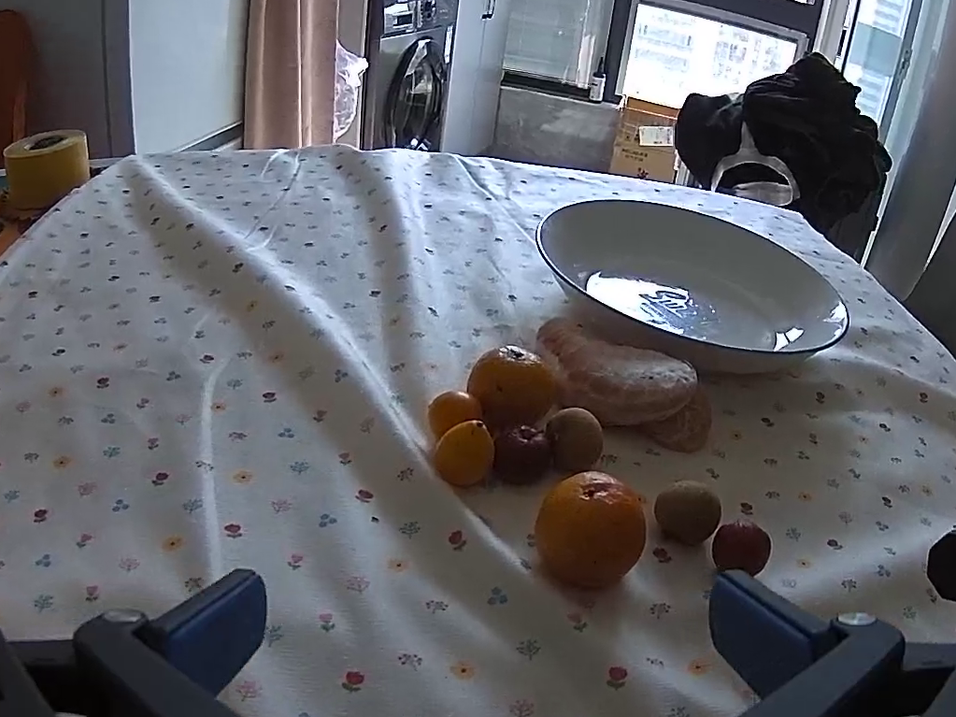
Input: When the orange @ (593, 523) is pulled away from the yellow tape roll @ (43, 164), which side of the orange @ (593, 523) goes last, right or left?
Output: Left.
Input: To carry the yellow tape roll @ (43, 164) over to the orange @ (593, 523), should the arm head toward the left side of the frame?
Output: No.
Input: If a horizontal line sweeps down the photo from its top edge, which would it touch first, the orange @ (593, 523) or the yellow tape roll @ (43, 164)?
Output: The yellow tape roll.
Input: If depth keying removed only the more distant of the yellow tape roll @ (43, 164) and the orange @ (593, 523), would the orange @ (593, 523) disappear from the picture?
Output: No.
